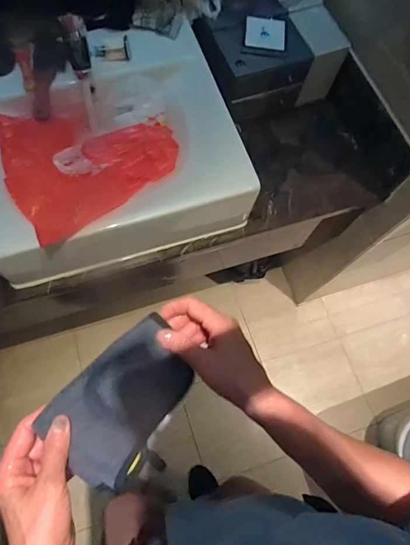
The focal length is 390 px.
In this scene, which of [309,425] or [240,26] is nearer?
[309,425]

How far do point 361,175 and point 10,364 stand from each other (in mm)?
1034

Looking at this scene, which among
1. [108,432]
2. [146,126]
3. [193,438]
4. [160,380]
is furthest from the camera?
[193,438]

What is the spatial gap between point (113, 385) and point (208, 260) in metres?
0.918

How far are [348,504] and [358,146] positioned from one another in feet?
2.066

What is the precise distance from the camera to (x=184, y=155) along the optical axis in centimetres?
64.3

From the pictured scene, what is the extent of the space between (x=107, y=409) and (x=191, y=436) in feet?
2.677

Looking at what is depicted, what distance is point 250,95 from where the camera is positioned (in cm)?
68.8

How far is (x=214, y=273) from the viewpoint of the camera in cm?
127.3

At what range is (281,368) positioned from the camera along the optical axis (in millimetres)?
1197

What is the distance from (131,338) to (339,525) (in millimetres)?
228

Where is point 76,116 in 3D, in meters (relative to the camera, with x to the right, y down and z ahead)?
(-0.217, -0.262, 0.632)

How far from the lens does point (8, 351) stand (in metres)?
1.094

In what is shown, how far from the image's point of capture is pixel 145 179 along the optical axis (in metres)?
0.640

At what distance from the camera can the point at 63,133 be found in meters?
0.623

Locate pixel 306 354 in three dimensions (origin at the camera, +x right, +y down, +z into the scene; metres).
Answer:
(0.299, 0.245, 1.187)

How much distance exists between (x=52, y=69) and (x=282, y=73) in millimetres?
391

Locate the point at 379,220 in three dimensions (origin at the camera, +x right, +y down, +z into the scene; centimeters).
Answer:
(34.7, -10.5, 81.1)

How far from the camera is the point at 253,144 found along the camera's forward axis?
74.8cm

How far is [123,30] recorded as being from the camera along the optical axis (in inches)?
25.57

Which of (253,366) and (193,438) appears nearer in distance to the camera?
(253,366)

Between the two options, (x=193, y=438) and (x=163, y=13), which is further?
(x=193, y=438)

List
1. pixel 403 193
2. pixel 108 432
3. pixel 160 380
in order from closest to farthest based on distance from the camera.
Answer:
pixel 108 432 → pixel 160 380 → pixel 403 193
